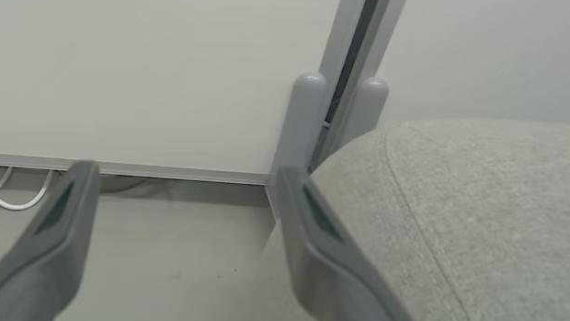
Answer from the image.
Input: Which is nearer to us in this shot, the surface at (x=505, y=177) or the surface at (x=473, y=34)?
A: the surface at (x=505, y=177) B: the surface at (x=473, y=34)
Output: A
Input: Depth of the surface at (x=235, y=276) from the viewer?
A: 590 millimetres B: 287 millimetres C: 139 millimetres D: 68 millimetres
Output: A
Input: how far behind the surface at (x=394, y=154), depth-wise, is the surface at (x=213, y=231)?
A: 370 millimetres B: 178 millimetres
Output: A
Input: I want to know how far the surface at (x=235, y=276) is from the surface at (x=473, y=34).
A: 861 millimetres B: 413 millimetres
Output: B
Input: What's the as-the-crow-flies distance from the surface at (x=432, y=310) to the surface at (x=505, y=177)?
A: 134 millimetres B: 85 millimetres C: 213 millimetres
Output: B
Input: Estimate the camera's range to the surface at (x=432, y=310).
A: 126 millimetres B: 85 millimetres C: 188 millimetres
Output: C
